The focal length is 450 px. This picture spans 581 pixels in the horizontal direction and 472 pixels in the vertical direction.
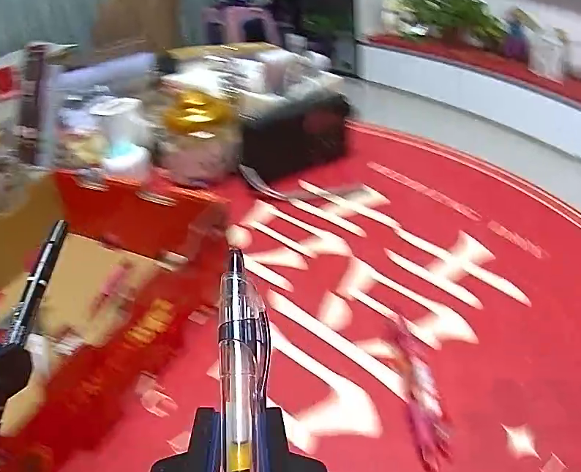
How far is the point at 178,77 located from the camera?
66.0 cm

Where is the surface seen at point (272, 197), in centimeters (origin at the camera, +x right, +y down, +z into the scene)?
(-2.1, -4.6, 52.9)

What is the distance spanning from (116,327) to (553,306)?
36.6 cm

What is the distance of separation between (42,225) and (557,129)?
167.8 centimetres

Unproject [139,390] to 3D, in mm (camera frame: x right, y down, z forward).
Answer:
(-112, 114, 308)

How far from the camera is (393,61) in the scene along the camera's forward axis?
194.2cm

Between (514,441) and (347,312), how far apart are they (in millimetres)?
172

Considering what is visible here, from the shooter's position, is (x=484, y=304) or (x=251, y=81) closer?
(x=484, y=304)

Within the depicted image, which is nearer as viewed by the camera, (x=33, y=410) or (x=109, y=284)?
(x=33, y=410)

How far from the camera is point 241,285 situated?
0.454 feet

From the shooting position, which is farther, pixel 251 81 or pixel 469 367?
pixel 251 81

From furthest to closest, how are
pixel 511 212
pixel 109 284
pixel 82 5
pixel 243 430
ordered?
pixel 82 5, pixel 511 212, pixel 109 284, pixel 243 430

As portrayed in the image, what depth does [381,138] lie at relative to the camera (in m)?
0.659

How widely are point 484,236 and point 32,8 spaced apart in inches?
90.97

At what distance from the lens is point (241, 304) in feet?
0.437

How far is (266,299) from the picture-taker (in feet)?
1.273

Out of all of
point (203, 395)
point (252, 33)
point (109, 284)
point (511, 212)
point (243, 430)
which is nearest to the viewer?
point (243, 430)

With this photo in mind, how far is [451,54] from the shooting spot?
1719 mm

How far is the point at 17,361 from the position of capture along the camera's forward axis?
0.143 metres

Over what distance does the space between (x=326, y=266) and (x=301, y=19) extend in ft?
7.419

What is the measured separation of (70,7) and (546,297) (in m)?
2.411

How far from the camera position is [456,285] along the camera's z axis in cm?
39.2

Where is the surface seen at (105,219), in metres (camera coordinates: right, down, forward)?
(-0.194, -0.022, 0.447)
